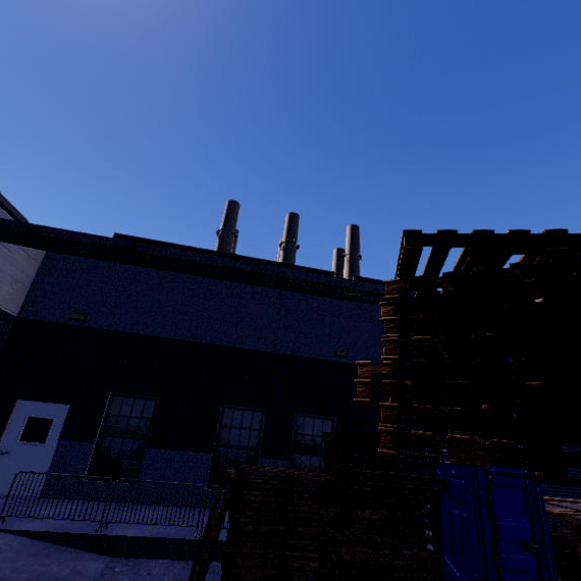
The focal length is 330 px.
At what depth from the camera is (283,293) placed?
42.2 ft

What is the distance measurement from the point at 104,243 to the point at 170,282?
21.2 feet

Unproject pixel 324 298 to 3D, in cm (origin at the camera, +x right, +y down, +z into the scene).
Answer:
(139, 35, 1309)

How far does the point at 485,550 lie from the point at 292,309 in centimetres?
881

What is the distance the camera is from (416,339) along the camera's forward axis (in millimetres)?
3115

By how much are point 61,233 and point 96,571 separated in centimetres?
617

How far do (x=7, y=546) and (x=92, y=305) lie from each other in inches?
279

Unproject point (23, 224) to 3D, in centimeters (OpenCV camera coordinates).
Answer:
(-460, -111, 582)

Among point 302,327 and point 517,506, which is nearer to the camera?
point 517,506

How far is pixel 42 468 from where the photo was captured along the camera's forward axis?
31.2 ft

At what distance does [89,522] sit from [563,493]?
15732mm

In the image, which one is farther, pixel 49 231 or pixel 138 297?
pixel 138 297

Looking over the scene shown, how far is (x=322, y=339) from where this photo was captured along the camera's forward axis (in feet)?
40.6

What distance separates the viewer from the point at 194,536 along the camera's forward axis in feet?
23.3

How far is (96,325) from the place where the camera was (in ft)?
36.9

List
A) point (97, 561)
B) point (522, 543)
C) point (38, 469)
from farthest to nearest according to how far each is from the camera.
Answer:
point (38, 469) → point (97, 561) → point (522, 543)

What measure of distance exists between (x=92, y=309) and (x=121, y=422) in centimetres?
398

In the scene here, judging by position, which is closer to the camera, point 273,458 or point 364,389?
point 364,389

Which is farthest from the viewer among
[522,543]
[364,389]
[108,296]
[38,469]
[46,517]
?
[108,296]

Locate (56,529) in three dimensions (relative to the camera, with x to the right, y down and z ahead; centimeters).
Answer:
(-487, 500, 677)

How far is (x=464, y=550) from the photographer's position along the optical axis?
5850 millimetres

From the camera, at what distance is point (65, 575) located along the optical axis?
5552 millimetres

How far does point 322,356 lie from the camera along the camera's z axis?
39.8 feet
